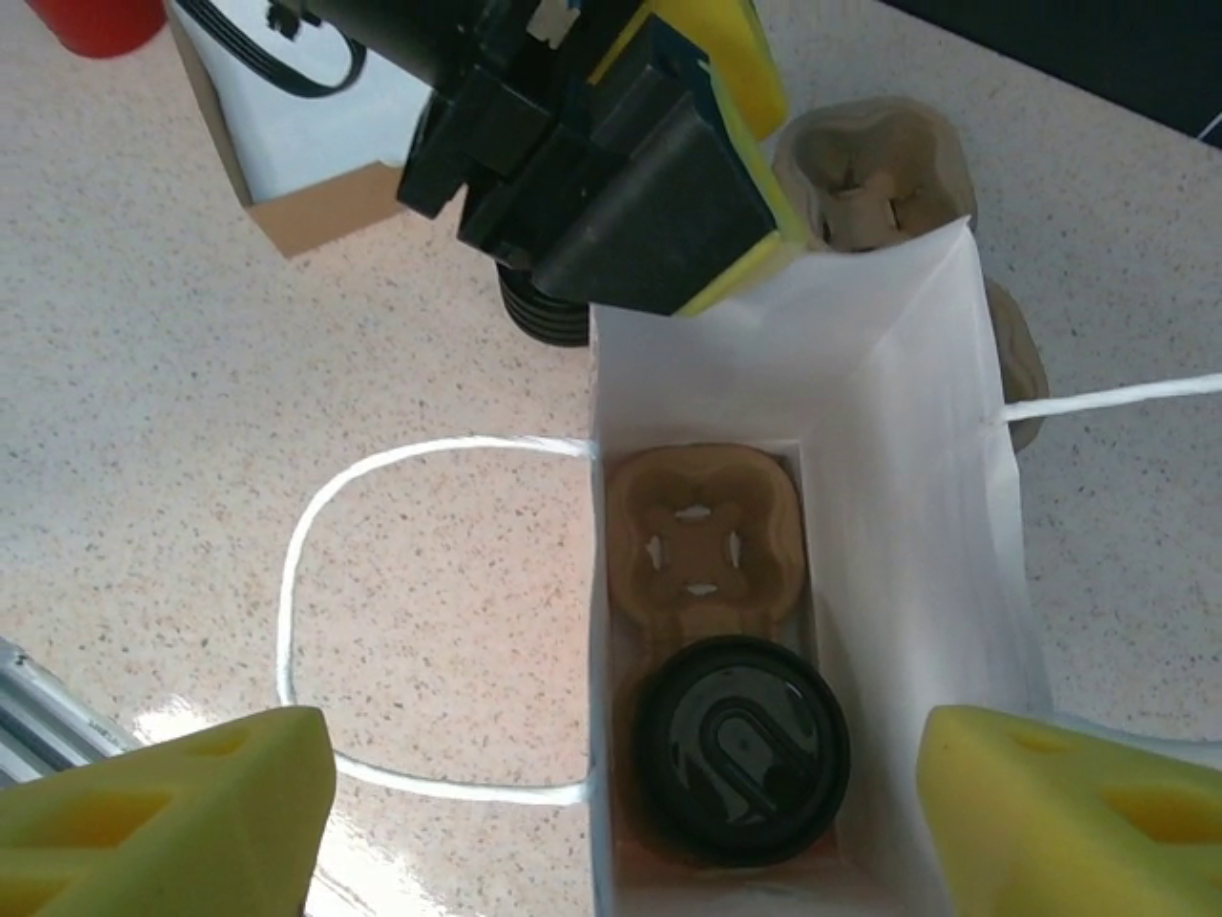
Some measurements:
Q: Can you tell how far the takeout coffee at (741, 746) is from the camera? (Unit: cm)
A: I'd say 29.6cm.
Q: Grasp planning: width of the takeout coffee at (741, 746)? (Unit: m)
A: My estimate is 0.085m.
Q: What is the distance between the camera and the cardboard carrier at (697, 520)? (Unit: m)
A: 0.445m.
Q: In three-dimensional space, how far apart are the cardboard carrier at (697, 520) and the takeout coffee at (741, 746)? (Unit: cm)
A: Around 16.9cm, point to point.
